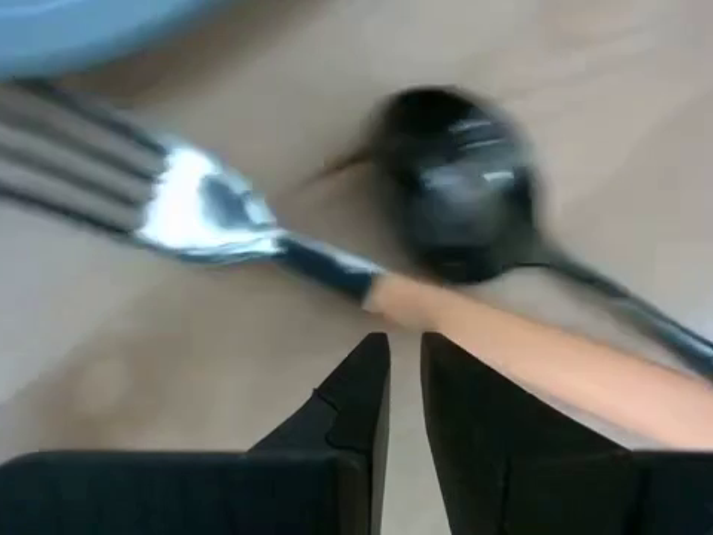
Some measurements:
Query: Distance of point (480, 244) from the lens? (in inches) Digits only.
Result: 4.3
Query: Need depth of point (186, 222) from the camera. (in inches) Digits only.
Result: 4.0
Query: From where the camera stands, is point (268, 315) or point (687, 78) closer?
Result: point (268, 315)
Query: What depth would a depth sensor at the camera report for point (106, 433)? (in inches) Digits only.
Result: 4.1
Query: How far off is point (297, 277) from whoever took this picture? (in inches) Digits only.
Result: 4.2
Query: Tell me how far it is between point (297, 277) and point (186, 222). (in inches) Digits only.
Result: 1.0
